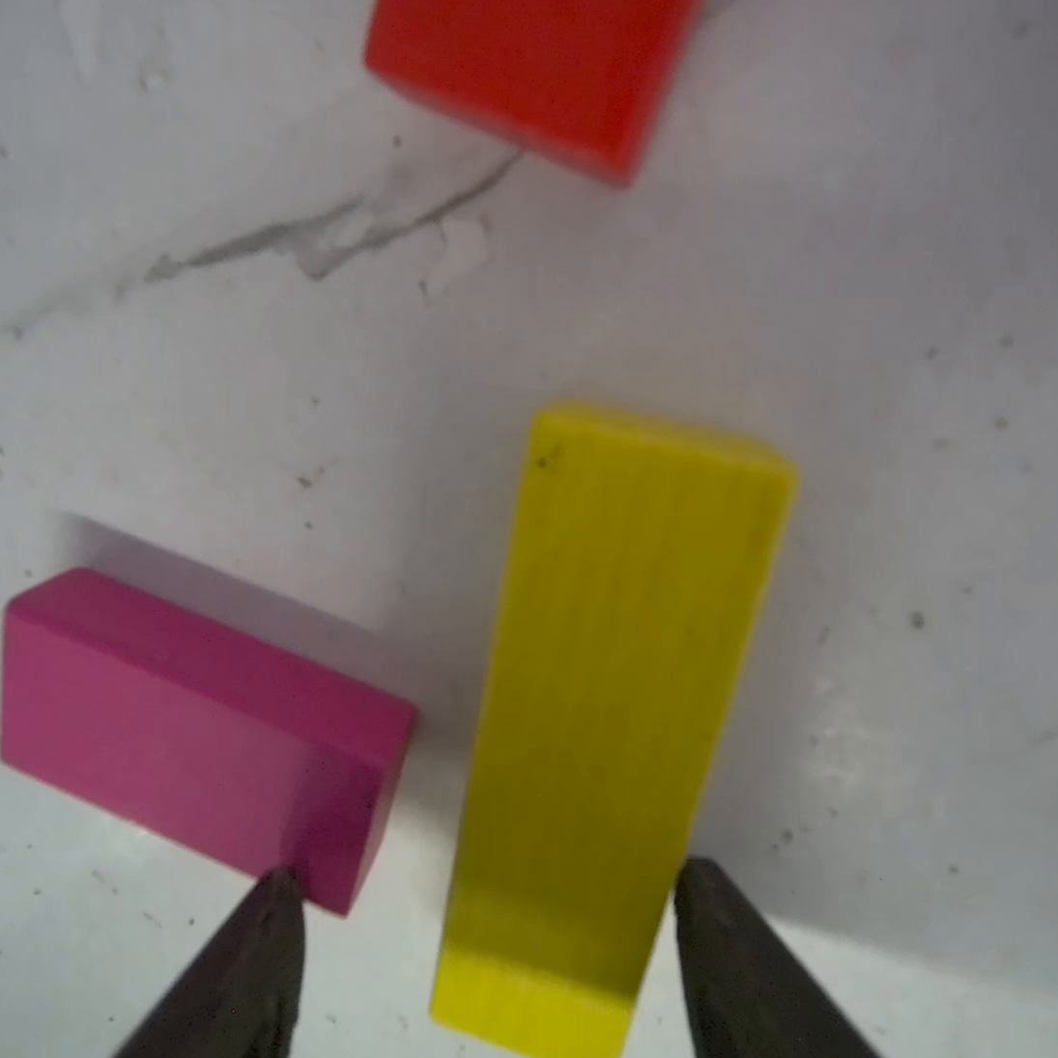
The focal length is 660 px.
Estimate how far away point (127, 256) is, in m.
0.090
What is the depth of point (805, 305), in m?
0.075
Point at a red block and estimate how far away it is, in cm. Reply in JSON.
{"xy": [538, 46], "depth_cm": 6.1}
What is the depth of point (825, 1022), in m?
0.065
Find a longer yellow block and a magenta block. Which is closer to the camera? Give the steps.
Longer yellow block: pixel (655, 504), depth: about 7.0 cm
Magenta block: pixel (227, 744), depth: about 9.2 cm
Comparison: 7.0 < 9.2
Answer: longer yellow block
